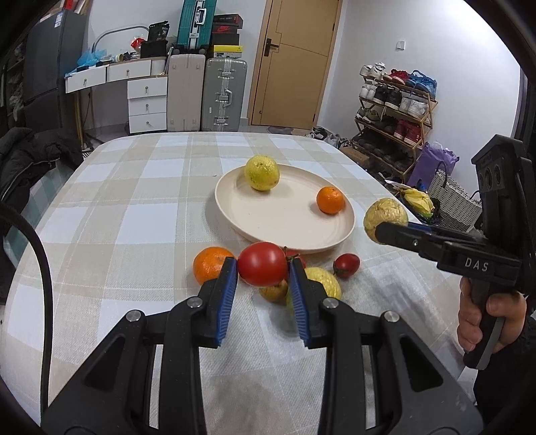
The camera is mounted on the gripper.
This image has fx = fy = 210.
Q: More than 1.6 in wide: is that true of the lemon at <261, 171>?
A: yes
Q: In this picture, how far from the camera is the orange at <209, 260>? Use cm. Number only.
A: 19.4
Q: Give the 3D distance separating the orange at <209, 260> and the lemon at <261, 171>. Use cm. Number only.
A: 18.8
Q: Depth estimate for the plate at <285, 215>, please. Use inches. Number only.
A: 13.1
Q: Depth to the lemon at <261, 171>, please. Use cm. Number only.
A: 33.6
